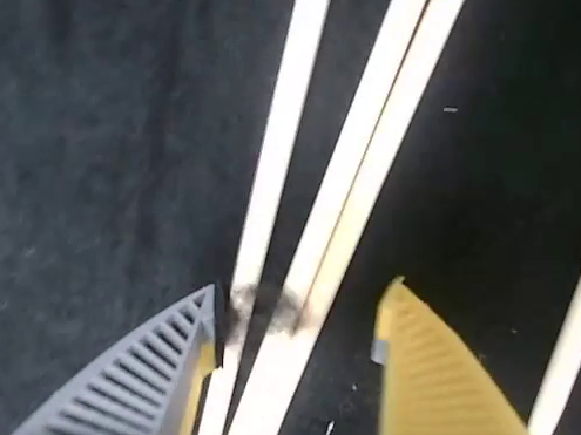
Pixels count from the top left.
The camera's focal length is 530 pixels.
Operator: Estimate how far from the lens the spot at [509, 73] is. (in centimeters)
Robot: 10.8 centimeters
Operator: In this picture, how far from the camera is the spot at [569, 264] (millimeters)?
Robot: 123 millimeters
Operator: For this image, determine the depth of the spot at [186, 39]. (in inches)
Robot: 4.0 inches
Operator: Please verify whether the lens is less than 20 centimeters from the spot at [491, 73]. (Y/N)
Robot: Y
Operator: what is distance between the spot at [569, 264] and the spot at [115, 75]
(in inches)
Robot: 4.1 inches
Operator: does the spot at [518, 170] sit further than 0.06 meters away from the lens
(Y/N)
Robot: Y
